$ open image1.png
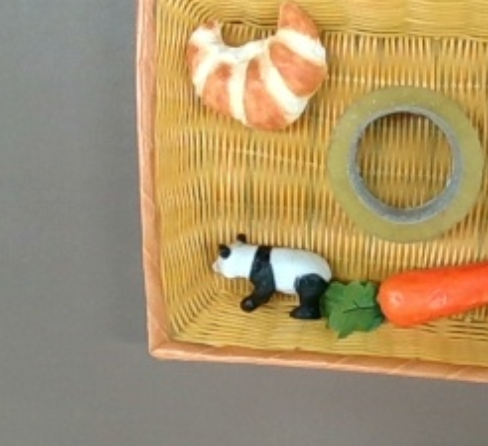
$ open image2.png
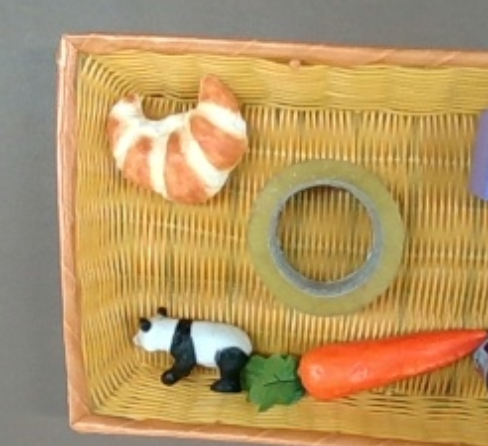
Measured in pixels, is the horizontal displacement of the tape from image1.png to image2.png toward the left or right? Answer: Left
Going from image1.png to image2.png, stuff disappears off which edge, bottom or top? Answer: Bottom
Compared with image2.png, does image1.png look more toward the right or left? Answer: Left
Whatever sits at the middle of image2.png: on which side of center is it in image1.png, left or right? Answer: Right
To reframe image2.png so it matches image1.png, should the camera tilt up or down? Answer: Down
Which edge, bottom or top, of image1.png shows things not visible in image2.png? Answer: Bottom
